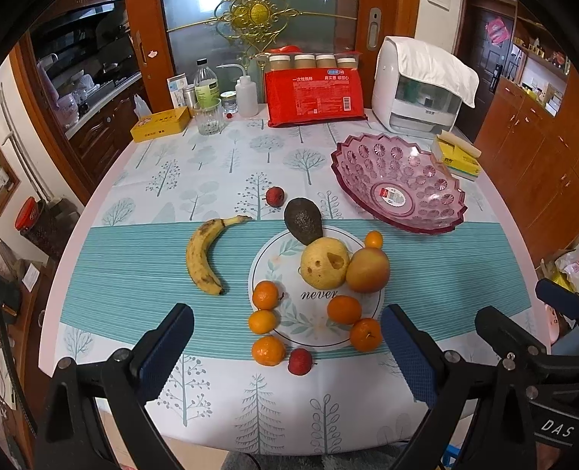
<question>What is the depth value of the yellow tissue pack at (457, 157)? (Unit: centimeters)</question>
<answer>47.0</answer>
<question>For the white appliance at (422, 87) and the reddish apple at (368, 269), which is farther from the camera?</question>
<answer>white appliance</answer>
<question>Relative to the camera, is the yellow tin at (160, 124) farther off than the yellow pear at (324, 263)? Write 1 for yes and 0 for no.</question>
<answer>1</answer>
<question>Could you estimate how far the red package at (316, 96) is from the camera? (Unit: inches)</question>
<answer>21.2</answer>
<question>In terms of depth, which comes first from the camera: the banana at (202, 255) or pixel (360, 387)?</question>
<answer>pixel (360, 387)</answer>
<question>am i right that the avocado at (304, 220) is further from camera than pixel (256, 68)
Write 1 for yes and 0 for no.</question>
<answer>0</answer>
